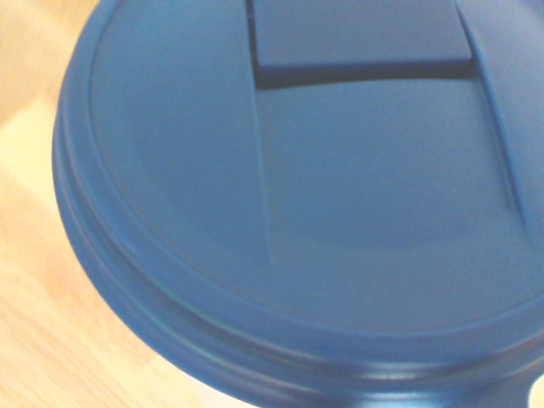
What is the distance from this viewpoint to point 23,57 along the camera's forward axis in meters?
0.397

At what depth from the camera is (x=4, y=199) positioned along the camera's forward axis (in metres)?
0.382

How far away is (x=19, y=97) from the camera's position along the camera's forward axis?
0.393 metres

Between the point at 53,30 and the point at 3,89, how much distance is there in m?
0.060

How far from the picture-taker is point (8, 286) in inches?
14.76

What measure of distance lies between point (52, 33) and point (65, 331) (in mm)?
228

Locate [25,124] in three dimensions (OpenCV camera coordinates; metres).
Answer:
(-0.186, -0.056, 0.391)

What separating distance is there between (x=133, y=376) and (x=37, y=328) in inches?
3.03

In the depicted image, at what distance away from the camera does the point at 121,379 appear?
0.382m

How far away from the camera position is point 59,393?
1.223 feet

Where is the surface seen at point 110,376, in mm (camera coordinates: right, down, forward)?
(-119, 130, 381)

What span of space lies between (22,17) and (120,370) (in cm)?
27.9

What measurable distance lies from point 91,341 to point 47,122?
0.549 ft

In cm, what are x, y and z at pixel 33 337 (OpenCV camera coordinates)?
(-17.2, 10.0, 37.4)

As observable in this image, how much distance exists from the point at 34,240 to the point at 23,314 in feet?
0.175

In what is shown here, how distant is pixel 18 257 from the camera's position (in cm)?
37.9

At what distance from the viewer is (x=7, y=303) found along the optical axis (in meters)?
0.373

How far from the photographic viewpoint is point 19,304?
37.5 cm
